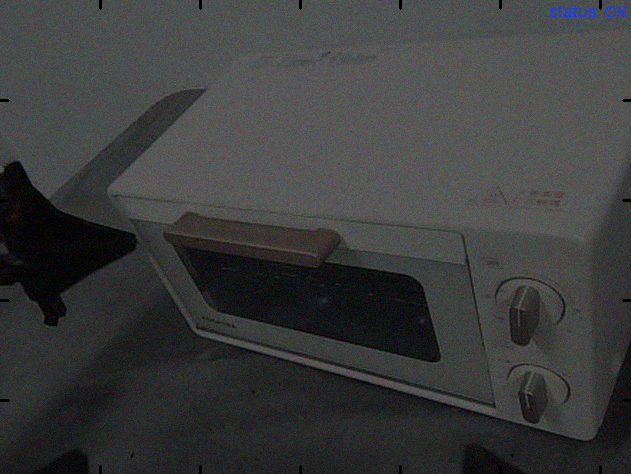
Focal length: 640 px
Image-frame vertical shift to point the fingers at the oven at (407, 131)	Up
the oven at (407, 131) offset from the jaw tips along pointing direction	33.9 cm
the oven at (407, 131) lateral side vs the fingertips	Right
